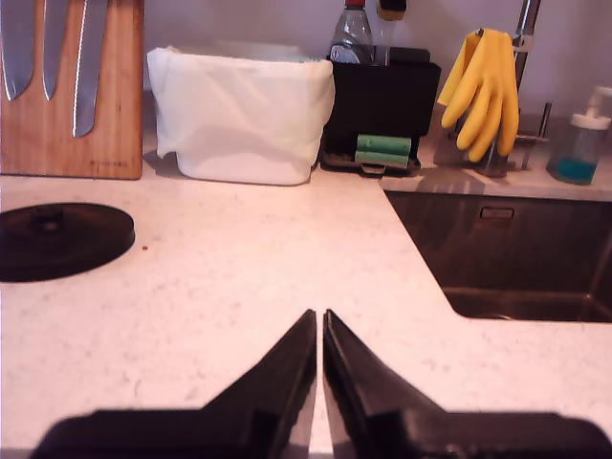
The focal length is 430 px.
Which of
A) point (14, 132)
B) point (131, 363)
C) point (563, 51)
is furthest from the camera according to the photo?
point (563, 51)

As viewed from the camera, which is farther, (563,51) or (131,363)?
(563,51)

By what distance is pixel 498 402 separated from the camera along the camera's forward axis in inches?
11.43

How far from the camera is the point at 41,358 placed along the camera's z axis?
29.5cm

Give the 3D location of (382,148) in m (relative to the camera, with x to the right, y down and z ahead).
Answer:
(0.121, -0.137, 0.737)

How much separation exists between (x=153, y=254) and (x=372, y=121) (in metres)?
0.46

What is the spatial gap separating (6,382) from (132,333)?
0.08 m

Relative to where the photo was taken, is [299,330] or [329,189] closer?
[299,330]

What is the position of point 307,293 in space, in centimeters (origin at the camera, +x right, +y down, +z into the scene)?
(-0.4, 5.8, 39.5)

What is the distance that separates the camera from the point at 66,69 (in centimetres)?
60.2

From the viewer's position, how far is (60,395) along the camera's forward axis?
0.879ft

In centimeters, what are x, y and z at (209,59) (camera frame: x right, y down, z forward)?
(-13.6, -22.7, 58.3)

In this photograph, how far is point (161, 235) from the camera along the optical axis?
480 mm

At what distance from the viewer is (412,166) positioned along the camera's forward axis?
2.498ft

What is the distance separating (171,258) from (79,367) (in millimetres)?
157

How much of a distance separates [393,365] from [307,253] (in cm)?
17.8

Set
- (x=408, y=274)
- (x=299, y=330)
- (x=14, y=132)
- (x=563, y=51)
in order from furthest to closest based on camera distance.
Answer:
1. (x=563, y=51)
2. (x=14, y=132)
3. (x=408, y=274)
4. (x=299, y=330)

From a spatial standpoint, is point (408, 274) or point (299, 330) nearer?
point (299, 330)

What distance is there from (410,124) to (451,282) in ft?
1.05

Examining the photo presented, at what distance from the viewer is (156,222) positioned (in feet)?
1.68

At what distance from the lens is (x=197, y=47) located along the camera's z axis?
30.38 inches

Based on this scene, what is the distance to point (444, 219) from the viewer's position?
30.99 inches

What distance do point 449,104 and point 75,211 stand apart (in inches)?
22.21
